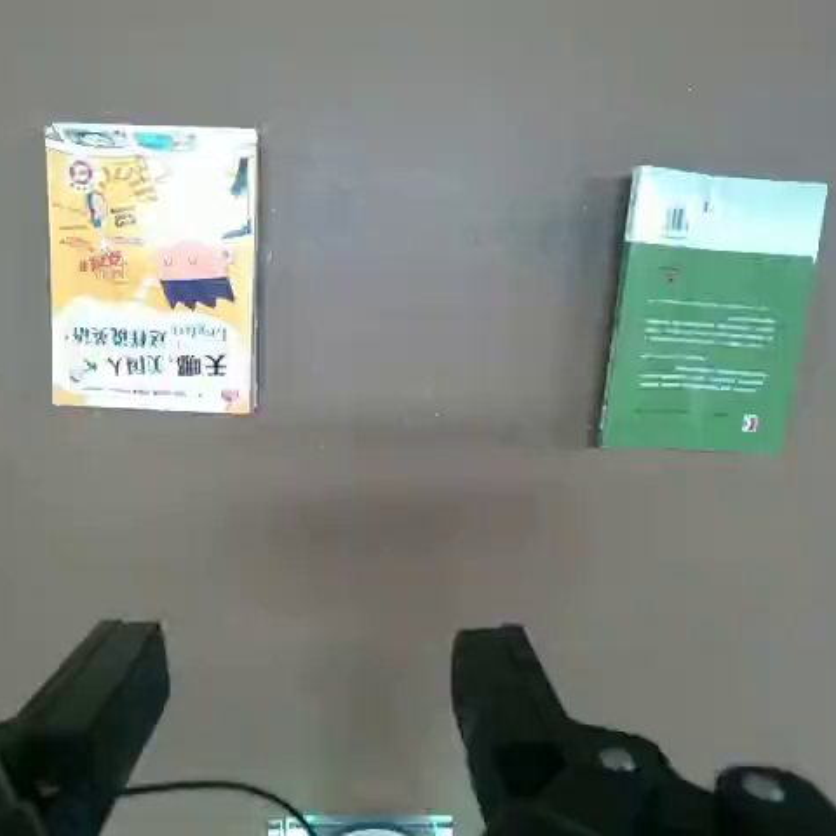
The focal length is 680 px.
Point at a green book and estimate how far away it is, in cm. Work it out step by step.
Position in the image: (718, 279)
Edge pixels: (694, 448), (730, 179)
Size in pixels = √((730 − 694)² + (448 − 179)²) = 271 px
Physical size ≈ 23.4 cm
Depth = focal length × physical size ÷ size in pixels = 680 × 23.4 ÷ 271 = 58.7 cm
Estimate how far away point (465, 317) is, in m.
0.604
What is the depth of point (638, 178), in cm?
56.1
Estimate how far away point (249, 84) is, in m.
0.568
